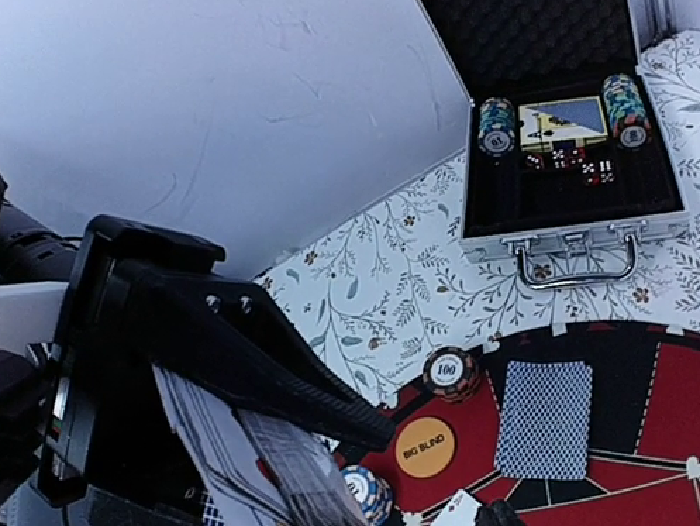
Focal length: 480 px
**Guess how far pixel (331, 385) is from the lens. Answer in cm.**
The depth is 14.3 centimeters.

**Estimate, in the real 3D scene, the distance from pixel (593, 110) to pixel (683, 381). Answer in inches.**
About 11.4 inches apart.

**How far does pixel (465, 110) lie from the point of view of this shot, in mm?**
That's 570 millimeters.

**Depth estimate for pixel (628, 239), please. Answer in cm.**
It's roughly 34.3 centimeters from the lens.

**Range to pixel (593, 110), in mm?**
That's 433 millimeters.

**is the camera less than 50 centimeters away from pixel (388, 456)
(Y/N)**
Y

